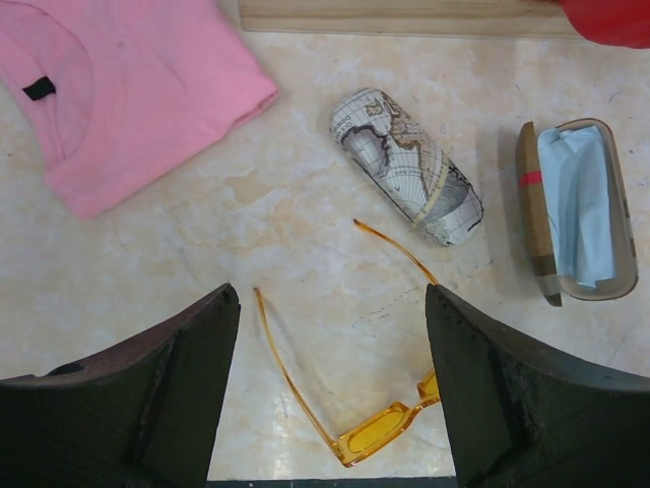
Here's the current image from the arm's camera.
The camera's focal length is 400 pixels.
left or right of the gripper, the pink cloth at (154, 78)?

Left.

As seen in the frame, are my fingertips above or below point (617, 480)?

Above.

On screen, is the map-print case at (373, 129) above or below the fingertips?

Above.

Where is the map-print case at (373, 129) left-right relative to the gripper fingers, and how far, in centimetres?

3.2 cm right.

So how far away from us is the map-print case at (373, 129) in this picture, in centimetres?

Approximately 32.3 cm.

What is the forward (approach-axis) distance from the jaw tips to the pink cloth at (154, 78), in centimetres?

Approximately 22.6 cm.

